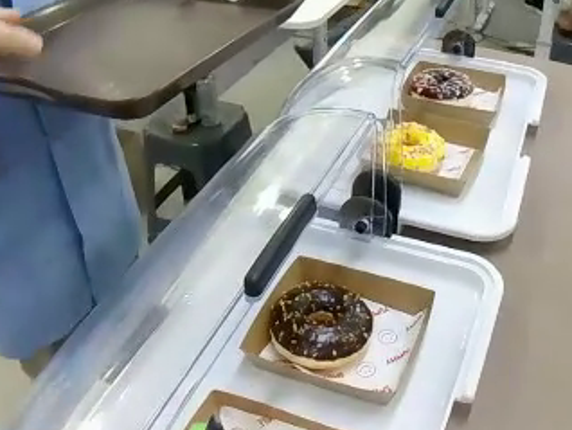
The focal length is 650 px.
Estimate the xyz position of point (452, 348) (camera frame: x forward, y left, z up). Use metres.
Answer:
(0.572, -0.150, -0.121)

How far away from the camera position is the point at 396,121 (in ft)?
2.778

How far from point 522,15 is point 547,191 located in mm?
3167

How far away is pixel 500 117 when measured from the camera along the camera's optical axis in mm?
889

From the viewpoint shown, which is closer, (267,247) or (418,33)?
(267,247)

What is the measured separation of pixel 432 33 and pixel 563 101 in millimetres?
362

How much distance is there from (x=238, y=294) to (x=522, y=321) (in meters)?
0.342

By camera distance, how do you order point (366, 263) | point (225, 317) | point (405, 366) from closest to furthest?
point (225, 317), point (405, 366), point (366, 263)

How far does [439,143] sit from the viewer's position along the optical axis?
31.58 inches

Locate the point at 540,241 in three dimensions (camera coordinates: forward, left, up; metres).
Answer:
(0.693, -0.284, -0.030)

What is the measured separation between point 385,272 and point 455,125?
11.83 inches

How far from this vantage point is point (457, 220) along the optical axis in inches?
27.89

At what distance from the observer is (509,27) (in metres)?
3.386

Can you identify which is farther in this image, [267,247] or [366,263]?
[366,263]

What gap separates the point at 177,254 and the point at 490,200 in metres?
0.436

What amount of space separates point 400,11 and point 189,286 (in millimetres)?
528

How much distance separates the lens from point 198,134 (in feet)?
5.716

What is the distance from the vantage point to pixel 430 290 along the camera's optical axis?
59.4 cm

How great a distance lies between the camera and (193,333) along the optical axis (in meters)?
0.370

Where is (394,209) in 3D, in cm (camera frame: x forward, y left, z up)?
(67.2, -11.3, 0.6)

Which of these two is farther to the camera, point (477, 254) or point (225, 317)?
point (477, 254)

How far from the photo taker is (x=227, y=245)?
41.7 cm

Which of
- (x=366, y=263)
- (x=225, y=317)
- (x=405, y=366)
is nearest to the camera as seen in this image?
(x=225, y=317)
